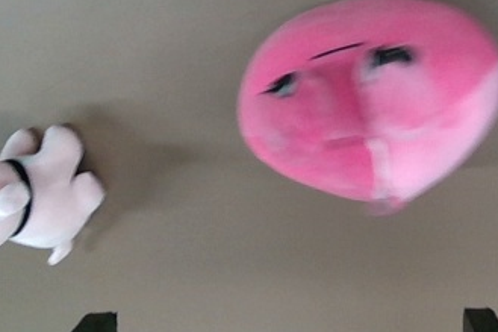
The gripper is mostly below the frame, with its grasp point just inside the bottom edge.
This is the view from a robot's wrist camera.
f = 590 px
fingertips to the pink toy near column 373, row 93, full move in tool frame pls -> 3.5 cm to the right, 4.9 cm up and 15.7 cm forward
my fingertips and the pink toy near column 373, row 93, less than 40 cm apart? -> yes
